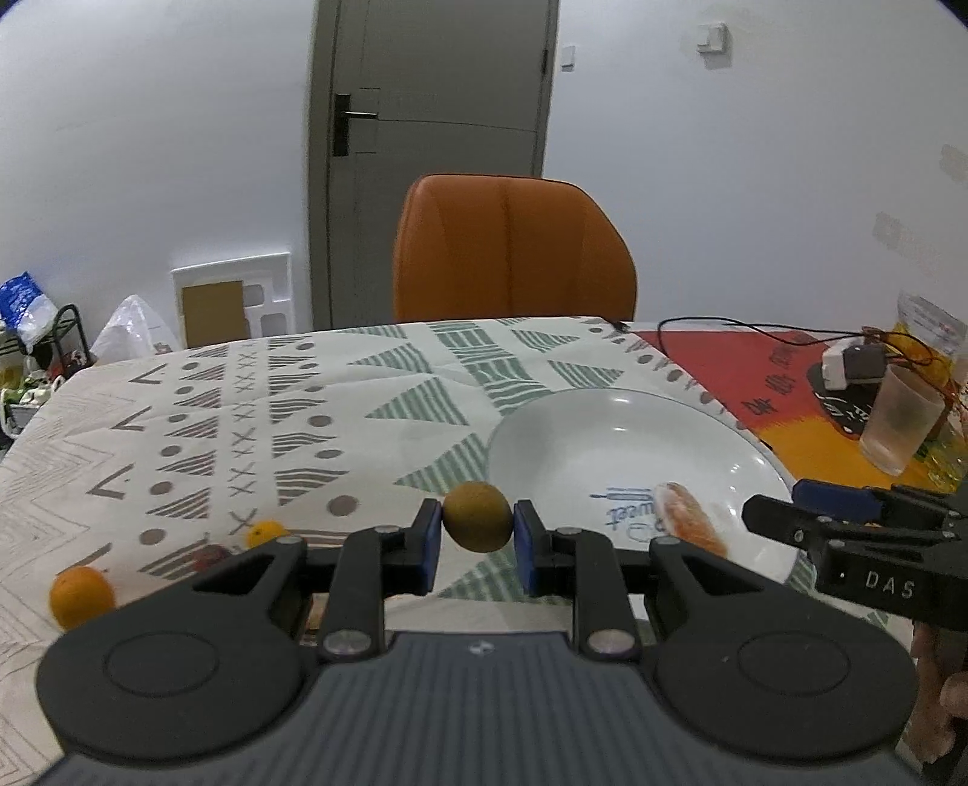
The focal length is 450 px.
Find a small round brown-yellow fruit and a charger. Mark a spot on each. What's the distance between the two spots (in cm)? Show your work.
Small round brown-yellow fruit: pixel (477, 516), depth ≈ 14.0 cm
Charger: pixel (847, 363), depth ≈ 47.1 cm
Difference across the image ≈ 52.1 cm
Depth difference = 47.1 − 14.0 = 33.1 cm
Total distance = √(difference across the image² + depth difference²) = √(52.1² + 33.1²) = 61.7 cm
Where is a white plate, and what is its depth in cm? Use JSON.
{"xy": [545, 436], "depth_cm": 31.1}
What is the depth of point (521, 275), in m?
0.817
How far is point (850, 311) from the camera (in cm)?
64.0
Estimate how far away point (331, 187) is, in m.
1.423
